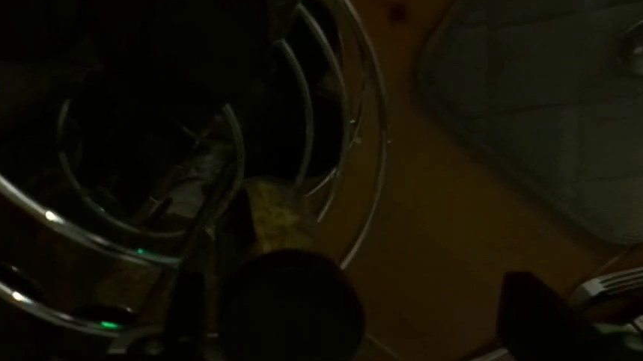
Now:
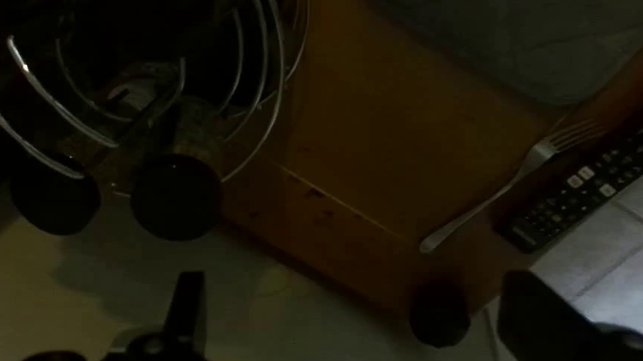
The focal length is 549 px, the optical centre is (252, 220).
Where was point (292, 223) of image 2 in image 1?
hidden
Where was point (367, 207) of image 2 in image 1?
[381, 332]
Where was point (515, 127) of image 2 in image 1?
[564, 262]
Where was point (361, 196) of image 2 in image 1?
[376, 320]
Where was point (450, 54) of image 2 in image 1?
[505, 175]
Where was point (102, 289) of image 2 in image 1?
out of view
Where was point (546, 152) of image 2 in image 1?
[593, 291]
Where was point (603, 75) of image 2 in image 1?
out of view
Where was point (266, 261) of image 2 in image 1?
out of view
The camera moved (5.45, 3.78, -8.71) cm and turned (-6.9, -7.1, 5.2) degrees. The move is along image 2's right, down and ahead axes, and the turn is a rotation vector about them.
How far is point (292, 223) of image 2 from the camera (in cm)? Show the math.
Match in image 1: hidden, so can't triangulate
Depth by eye ≈ 54.5 cm
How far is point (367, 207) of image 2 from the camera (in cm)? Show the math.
Match in image 1: (381, 332)
Lens distortion: small
Corrected for the turn = (381, 332) rotated by (6.9, 7.1, -5.2) degrees = (460, 252)
Disparity in x = 460 - 367 = 93 px
Pixels from centre = 460 - 252 = 208 px
Depth = (focal length × move right - pixels from centre × move ahead) / disparity = (549 × 5.45 - 208 × (-8.71)) / 93 = (2992.05 - (-1811.68)) / 93 = 4803.73 / 93 = 51.7 cm
